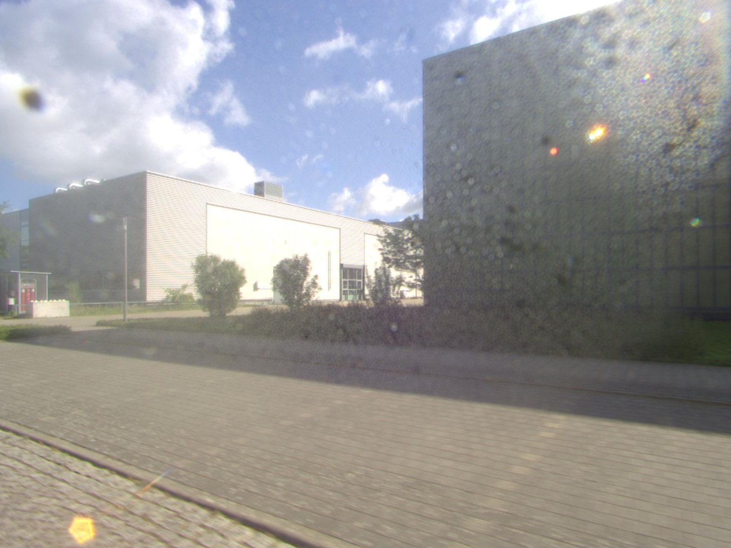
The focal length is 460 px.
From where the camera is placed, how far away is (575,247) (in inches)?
492

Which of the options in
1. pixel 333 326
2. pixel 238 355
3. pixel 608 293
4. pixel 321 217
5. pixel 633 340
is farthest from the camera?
pixel 321 217

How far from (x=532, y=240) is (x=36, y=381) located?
14606 mm

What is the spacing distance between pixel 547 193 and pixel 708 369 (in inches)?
381

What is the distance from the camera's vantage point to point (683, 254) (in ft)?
45.0

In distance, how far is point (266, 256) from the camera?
126ft

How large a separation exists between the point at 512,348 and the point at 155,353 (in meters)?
7.96

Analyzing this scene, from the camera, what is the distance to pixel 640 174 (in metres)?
14.4

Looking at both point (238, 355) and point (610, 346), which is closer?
point (610, 346)

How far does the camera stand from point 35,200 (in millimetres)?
39252

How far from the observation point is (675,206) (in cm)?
1389

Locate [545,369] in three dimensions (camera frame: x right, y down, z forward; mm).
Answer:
(3039, 1552, 7595)

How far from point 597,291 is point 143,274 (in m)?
26.8

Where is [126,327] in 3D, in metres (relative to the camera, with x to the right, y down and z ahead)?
(-8.86, 1.93, 17.17)

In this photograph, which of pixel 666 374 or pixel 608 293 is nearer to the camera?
pixel 666 374

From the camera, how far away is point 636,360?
27.0 feet

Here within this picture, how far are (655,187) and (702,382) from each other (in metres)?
9.88

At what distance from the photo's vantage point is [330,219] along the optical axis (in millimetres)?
45831

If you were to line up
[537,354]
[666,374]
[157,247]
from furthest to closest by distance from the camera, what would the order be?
[157,247]
[537,354]
[666,374]

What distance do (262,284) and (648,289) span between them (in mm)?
29627

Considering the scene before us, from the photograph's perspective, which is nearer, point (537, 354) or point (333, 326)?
point (537, 354)

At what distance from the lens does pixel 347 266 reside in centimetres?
4772

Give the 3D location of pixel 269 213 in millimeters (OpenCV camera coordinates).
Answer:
(-8131, -4918, 38773)
